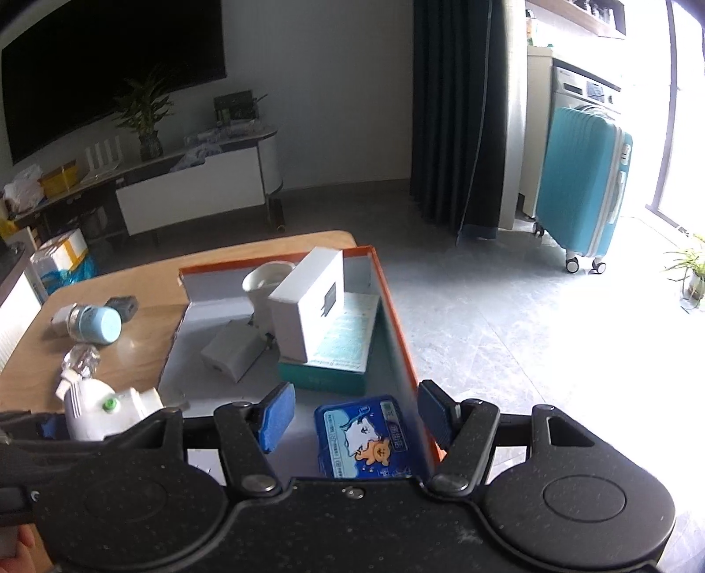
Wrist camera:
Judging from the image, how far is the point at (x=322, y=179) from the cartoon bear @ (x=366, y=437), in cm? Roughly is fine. 157 centimetres
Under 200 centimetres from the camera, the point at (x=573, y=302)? yes
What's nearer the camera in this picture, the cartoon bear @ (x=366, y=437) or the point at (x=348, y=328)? the cartoon bear @ (x=366, y=437)
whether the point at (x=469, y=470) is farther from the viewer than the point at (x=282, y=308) no
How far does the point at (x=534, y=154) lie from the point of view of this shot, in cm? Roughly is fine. 125 centimetres
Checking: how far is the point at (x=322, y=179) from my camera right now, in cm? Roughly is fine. 157 centimetres
